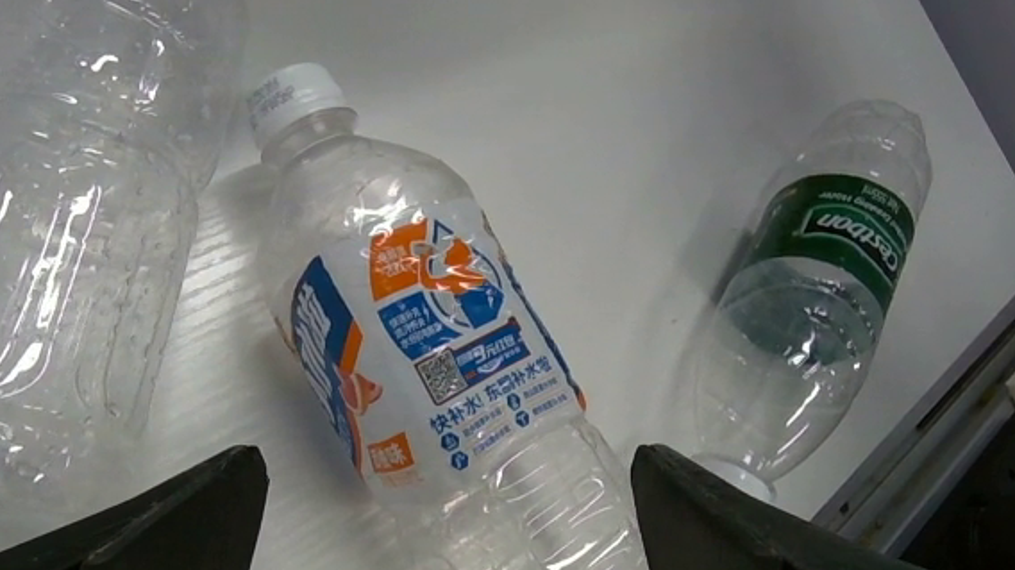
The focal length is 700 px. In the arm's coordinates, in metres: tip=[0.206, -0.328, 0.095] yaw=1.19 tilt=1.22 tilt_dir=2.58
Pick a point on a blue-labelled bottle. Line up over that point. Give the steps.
Blue-labelled bottle: pixel (435, 408)
Going straight down, the gripper lands at: (373, 488)
Offset right in the image: about 0.008 m
Offset up in the image: about 0.018 m
Image right, in the arm's axes = (cos(yaw), sin(yaw)) = (cos(1.19), sin(1.19)) = (0.372, 0.928)
Image up, in the arm's axes = (-sin(yaw), cos(yaw)) = (-0.928, 0.372)
Move = offset right * image right + offset up * image up = 0.008 * (0.372, 0.928) + 0.018 * (-0.928, 0.372) = (-0.014, 0.014) m
Goal = tip + move = (0.206, -0.328) + (-0.014, 0.014) = (0.192, -0.314) m
Distance to move = sqrt((-0.014)^2 + 0.014^2) = 0.01980 m
Lined up to begin with (within 0.02 m)? 0.01980 < 0.02, so yes
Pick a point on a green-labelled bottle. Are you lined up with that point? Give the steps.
Green-labelled bottle: pixel (808, 301)
Going straight down, the gripper lands at: (373, 488)
Offset right in the image: about 0.165 m
Offset up in the image: about 0.079 m
Image right, in the arm's axes = (cos(yaw), sin(yaw)) = (cos(1.19), sin(1.19)) = (0.372, 0.928)
Image up, in the arm's axes = (-sin(yaw), cos(yaw)) = (-0.928, 0.372)
Move = offset right * image right + offset up * image up = 0.165 * (0.372, 0.928) + 0.079 * (-0.928, 0.372) = (-0.012, 0.183) m
Goal = tip + move = (0.206, -0.328) + (-0.012, 0.183) = (0.194, -0.145) m
Distance to move = sqrt((-0.012)^2 + 0.183^2) = 0.183 m
Lined up (within 0.02 m)? 0.183 >= 0.02, so no
